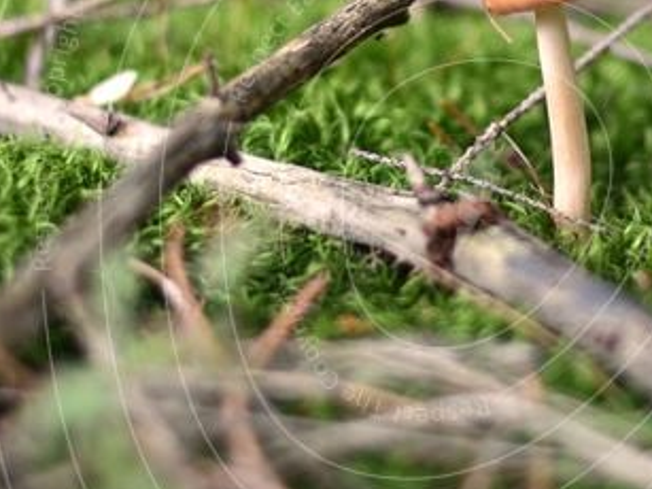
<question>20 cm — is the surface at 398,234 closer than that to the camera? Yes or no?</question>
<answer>No</answer>
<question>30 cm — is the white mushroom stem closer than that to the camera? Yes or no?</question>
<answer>No</answer>
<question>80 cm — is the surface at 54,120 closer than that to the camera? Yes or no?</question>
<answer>Yes</answer>
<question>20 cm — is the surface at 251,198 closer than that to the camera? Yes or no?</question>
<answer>No</answer>
